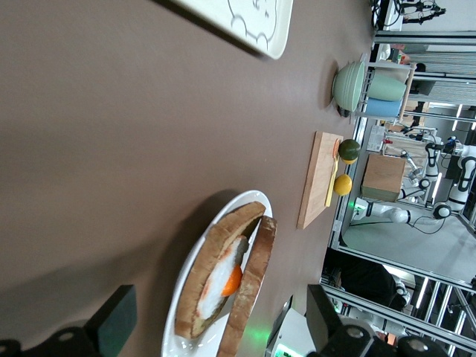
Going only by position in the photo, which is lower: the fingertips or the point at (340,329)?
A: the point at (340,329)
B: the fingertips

A

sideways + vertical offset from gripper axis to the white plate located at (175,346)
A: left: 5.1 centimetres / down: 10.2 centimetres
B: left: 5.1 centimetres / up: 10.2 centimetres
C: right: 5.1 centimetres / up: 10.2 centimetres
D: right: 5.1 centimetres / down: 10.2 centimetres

A

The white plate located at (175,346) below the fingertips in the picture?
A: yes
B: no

A

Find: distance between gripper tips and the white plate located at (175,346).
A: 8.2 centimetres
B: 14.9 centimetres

B

